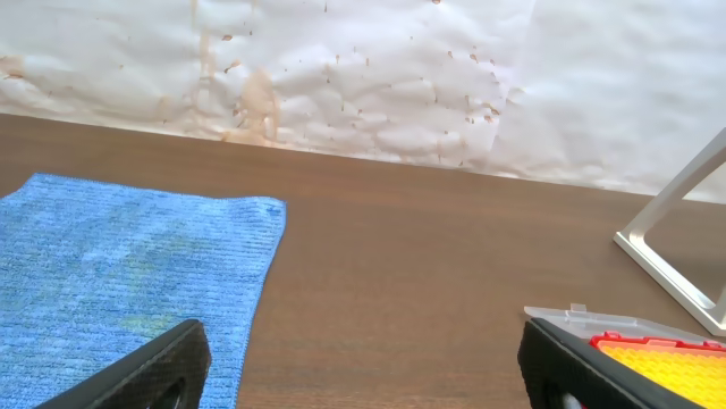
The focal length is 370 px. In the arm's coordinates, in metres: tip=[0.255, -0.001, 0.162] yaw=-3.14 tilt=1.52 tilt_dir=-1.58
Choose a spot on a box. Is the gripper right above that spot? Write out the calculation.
Box: pixel (657, 358)
Spot straight below the gripper: below the image
Error right in the image ~ 0.222 m
Error up in the image ~ 0.116 m
Image right, in the arm's axes = (cos(yaw), sin(yaw)) = (cos(-3.14), sin(-3.14)) = (-1.000, -0.002)
Image up, in the arm's axes = (-sin(yaw), cos(yaw)) = (0.002, -1.000)
Move = error right * image right + error up * image up = 0.222 * (-1.000, -0.002) + 0.116 * (0.002, -1.000) = (-0.222, -0.116) m
Target = tip + move = (0.255, -0.001) + (-0.222, -0.116) = (0.033, -0.117) m
Length of the move = sqrt((-0.222)**2 + (-0.116)**2) = 0.250 m
Lined up (within 0.02 m)? 0.250 >= 0.02, so no
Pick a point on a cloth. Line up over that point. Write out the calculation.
Cloth: pixel (114, 273)
Spot straight below the gripper: below the image
Error right in the image ~ -0.201 m
Error up in the image ~ 0.170 m
Image right, in the arm's axes = (cos(yaw), sin(yaw)) = (cos(-3.14), sin(-3.14)) = (-1.000, -0.002)
Image up, in the arm's axes = (-sin(yaw), cos(yaw)) = (0.002, -1.000)
Move = error right * image right + error up * image up = -0.201 * (-1.000, -0.002) + 0.170 * (0.002, -1.000) = (0.201, -0.170) m
Target = tip + move = (0.255, -0.001) + (0.201, -0.170) = (0.456, -0.171) m
Length of the move = sqrt(0.201**2 + (-0.170)**2) = 0.263 m
Lined up before the move (within 0.02 m)? 0.263 >= 0.02, so no
